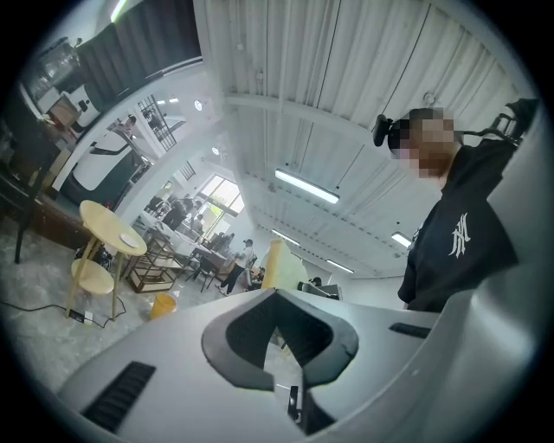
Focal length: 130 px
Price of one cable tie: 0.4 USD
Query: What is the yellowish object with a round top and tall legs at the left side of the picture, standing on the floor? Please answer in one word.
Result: Table
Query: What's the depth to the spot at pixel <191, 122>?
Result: about 5.31m
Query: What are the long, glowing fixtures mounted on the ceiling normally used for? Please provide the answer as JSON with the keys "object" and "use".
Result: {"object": "ceiling light", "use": "illuminating the room"}
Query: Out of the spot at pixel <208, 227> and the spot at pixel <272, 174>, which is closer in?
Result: the spot at pixel <272, 174>
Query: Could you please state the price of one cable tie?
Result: The price of one cable tie is 0.4 USD.
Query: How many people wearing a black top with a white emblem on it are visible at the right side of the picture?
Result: There is one such person at the right side of the picture.
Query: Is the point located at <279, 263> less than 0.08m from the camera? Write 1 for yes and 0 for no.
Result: 0
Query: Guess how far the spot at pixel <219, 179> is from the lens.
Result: about 6.04m
